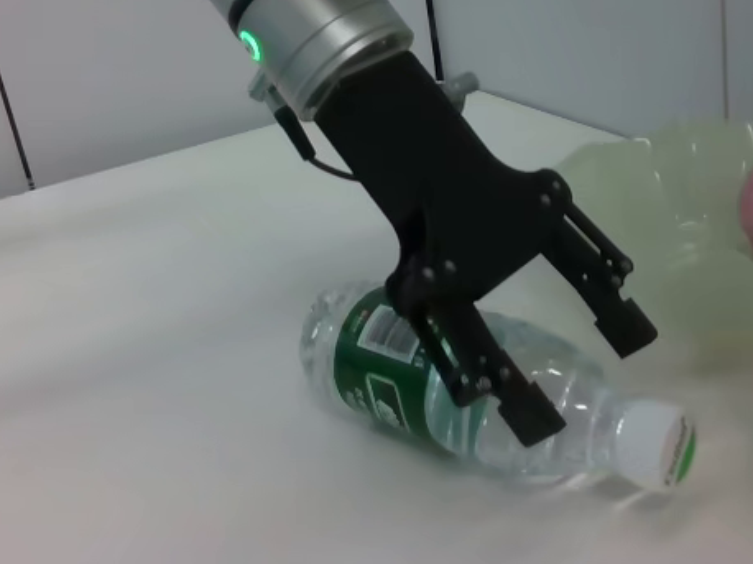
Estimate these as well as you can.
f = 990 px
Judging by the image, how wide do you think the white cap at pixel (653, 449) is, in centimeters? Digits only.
2.9
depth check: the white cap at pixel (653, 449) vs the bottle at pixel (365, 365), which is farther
bottle
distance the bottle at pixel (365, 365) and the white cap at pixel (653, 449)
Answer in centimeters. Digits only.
13.1
